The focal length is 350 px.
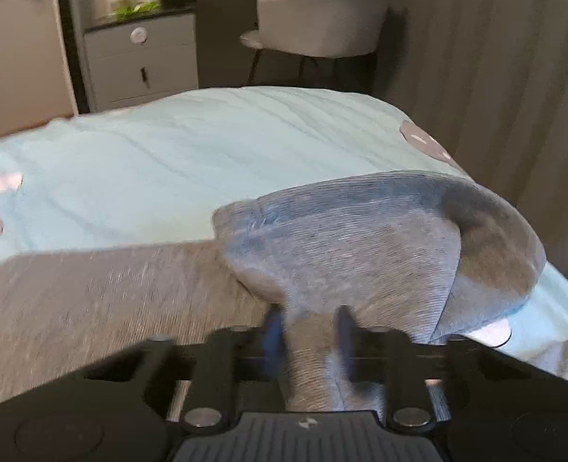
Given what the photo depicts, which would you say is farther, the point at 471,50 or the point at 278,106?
the point at 471,50

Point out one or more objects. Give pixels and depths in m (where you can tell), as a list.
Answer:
- curtain (540, 74): 0.634 m
- sheet (137, 156): 0.311 m
- padded chair (327, 7): 0.926 m
- pants (374, 241)

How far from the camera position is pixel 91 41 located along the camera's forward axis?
3.297 feet

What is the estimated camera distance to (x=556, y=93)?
60.2 cm

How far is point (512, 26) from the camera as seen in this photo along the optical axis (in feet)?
2.194

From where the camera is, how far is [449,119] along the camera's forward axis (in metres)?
1.031

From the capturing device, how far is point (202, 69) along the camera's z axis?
4.095 ft

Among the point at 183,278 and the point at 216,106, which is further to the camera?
the point at 216,106

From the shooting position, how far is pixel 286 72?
51.21 inches

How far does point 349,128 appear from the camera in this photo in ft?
1.199

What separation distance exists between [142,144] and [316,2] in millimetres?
874

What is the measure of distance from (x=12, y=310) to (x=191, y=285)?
0.110 metres

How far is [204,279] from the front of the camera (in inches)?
6.82

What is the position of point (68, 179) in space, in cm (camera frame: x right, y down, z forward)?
(-20.4, -4.8, 28.7)

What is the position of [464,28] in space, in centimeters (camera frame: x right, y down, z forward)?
(53.7, -61.8, 84.3)

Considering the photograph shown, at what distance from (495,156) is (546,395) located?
1.014m

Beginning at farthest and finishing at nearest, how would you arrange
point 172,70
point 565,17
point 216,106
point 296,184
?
point 172,70
point 565,17
point 216,106
point 296,184

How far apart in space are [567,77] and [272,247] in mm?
840
